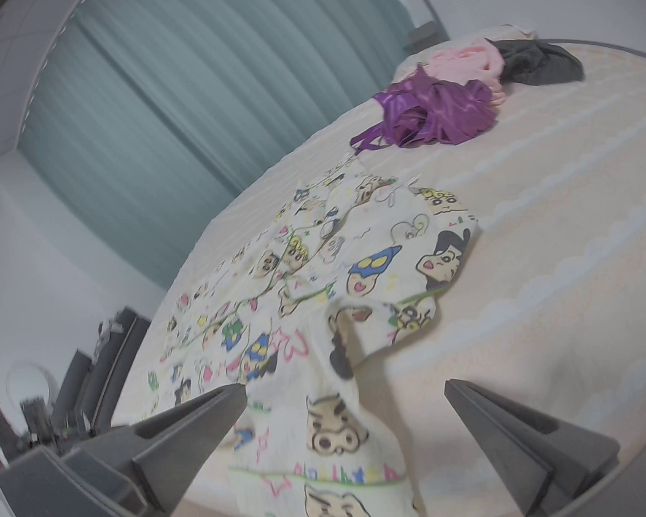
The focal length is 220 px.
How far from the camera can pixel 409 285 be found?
14.1cm

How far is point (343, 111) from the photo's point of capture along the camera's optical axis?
4.503ft

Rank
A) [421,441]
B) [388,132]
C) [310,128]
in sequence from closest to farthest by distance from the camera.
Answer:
[421,441]
[388,132]
[310,128]

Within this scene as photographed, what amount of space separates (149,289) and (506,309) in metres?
2.88

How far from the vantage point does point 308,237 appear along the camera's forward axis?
0.30 m

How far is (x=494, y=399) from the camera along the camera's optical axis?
0.06m

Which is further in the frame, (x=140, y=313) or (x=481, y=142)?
(x=140, y=313)

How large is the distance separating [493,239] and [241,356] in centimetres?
26.0

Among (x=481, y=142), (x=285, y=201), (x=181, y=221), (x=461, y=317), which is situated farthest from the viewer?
(x=181, y=221)

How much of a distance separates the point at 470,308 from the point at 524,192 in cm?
12.3

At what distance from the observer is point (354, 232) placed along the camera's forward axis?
0.812 feet

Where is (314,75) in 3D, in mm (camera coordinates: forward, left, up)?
(1225, 74, 1192)

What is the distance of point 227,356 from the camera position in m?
0.25

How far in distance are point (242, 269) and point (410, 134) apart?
0.37 m

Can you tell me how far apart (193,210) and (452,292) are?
2060 mm

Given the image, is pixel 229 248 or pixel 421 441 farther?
pixel 229 248

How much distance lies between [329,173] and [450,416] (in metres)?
0.46

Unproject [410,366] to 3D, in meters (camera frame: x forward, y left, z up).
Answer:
(0.122, -0.054, -0.066)

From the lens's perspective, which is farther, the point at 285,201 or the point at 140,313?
the point at 140,313

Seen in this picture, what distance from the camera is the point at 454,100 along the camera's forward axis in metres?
0.24

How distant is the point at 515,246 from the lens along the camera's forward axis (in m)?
0.12

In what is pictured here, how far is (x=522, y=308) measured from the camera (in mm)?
99

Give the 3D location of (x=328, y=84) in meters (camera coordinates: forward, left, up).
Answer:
(1.267, -0.017, 1.148)
